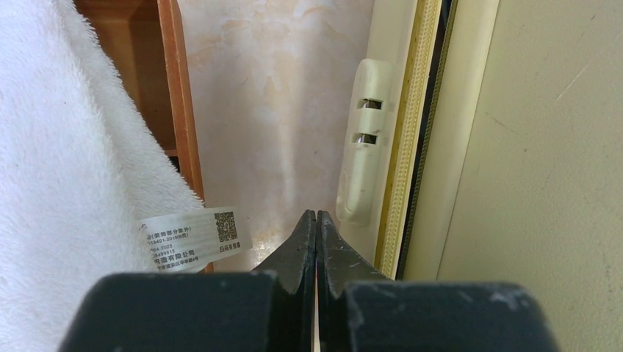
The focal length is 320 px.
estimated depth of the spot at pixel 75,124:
111 mm.
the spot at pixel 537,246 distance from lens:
88 mm.
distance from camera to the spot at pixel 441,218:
119 mm.
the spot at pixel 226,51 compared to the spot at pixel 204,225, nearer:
The spot at pixel 204,225.
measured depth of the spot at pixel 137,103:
196 mm.
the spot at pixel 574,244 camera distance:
79 mm.
